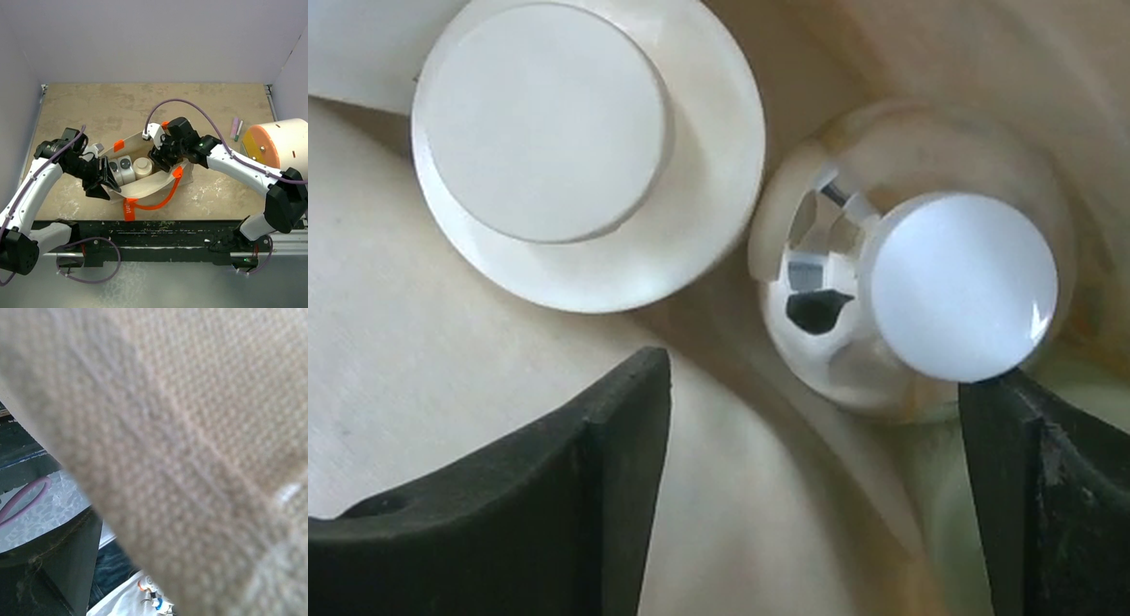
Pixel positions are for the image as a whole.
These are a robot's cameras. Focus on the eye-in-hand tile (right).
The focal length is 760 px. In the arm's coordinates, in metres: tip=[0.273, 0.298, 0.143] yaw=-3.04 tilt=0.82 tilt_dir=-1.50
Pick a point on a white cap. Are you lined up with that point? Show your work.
White cap: pixel (960, 280)
Spot straight below the gripper: (811, 352)
Offset right in the picture ≈ 0.023 m
Offset up in the picture ≈ 0.018 m
Picture right, in the arm's axes = (cos(yaw), sin(yaw)) = (cos(-3.04), sin(-3.04)) = (-0.995, -0.101)
Picture up, in the arm's axes = (-sin(yaw), cos(yaw)) = (0.101, -0.995)
Move = offset right × picture right + offset up × picture up = 0.023 × (-0.995, -0.101) + 0.018 × (0.101, -0.995) = (-0.021, -0.020) m
Target = tip + move = (0.273, 0.298) + (-0.021, -0.020) = (0.252, 0.278) m
Distance to move = √((-0.021)² + (-0.020)²) = 0.029 m
Lined up (within 0.02 m)? 0.029 ≥ 0.02, so no
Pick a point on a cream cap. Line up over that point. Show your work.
Cream cap: pixel (585, 136)
Spot straight below the gripper: (811, 352)
Offset right in the picture ≈ -0.037 m
Offset up in the picture ≈ 0.041 m
Picture right, in the arm's axes = (cos(yaw), sin(yaw)) = (cos(-3.04), sin(-3.04)) = (-0.995, -0.101)
Picture up, in the arm's axes = (-sin(yaw), cos(yaw)) = (0.101, -0.995)
Move = offset right × picture right + offset up × picture up = -0.037 × (-0.995, -0.101) + 0.041 × (0.101, -0.995) = (0.041, -0.037) m
Target = tip + move = (0.273, 0.298) + (0.041, -0.037) = (0.314, 0.261) m
Distance to move = √(0.041² + (-0.037)²) = 0.055 m
Lined up to begin with (within 0.02 m)? 0.055 ≥ 0.02, so no
